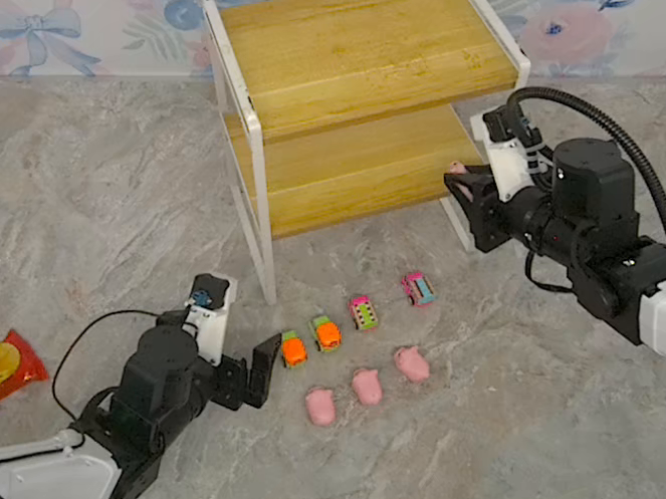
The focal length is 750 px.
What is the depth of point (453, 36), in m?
0.81
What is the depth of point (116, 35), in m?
1.19
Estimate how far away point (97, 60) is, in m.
1.24
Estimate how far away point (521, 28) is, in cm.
118.1
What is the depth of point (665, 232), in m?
0.58
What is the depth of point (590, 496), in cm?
83.1
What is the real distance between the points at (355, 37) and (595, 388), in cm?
51.6
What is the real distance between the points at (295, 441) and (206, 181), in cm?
39.8
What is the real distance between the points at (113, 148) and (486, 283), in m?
0.58
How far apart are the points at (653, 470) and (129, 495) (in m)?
0.59
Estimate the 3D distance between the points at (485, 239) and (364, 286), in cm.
26.8
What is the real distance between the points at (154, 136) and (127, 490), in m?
0.60
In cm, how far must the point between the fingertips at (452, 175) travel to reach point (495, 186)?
10.6
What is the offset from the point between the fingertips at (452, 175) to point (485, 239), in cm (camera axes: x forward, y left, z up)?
-8.8, -1.5, -6.4
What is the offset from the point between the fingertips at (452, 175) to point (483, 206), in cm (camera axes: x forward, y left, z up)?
-10.9, -0.8, -2.9
